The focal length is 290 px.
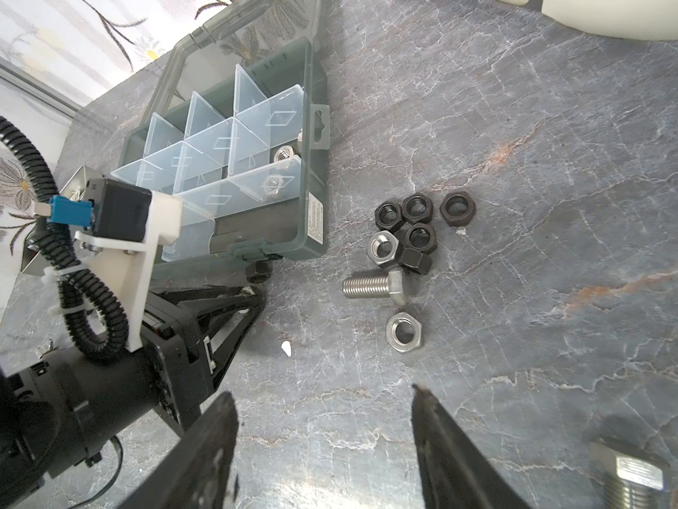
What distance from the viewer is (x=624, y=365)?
160 mm

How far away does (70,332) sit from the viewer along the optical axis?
0.498 ft

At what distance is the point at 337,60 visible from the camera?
0.305m

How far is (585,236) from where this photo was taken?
179mm

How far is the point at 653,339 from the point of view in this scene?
15.8 centimetres

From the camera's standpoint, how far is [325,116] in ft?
0.788

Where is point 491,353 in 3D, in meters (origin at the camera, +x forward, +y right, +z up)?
(0.185, 0.093, -0.056)

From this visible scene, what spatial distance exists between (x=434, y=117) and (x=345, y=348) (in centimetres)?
18.9

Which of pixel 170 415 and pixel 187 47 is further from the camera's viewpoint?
pixel 187 47

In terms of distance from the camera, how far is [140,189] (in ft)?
0.531

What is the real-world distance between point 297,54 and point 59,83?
2.329 ft

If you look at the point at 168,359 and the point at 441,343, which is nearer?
the point at 168,359

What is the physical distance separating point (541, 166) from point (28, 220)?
0.922 meters

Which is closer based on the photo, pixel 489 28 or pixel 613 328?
pixel 613 328

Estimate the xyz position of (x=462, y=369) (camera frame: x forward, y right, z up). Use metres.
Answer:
(0.189, 0.077, -0.067)

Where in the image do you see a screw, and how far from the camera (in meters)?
(371, 285), 0.211 meters

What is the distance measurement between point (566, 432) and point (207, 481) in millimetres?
181

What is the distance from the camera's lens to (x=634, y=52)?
192 mm
